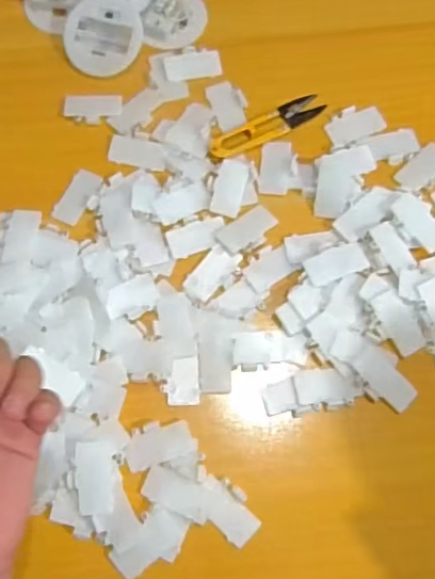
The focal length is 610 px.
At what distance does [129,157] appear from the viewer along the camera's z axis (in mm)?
495

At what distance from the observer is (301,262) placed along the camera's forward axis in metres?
0.472

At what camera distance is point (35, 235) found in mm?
463

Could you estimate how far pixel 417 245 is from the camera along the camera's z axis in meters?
0.479

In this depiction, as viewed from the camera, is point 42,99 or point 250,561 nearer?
point 250,561

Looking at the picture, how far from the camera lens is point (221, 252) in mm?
473

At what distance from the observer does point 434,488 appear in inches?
16.93

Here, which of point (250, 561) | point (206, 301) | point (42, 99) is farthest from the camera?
point (42, 99)

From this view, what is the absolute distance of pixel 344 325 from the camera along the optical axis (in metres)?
0.455

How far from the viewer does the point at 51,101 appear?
509mm

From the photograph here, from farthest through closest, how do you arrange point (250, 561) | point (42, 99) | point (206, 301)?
point (42, 99)
point (206, 301)
point (250, 561)

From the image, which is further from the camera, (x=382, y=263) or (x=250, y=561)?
(x=382, y=263)

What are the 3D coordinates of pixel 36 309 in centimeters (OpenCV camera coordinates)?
(-13.3, 1.5, 43.6)

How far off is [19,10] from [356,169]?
32.7 cm

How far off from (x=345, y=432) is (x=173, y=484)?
0.126m

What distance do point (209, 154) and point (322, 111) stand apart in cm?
10.5

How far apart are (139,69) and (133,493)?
1.136 ft

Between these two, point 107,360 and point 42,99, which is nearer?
point 107,360

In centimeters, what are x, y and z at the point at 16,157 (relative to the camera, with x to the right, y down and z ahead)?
(-16.6, -10.8, 49.3)

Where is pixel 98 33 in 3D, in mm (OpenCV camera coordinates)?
(-103, -219, 522)

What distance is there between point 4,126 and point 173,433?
29.0 cm

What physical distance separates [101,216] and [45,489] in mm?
208

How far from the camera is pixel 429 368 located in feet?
1.494
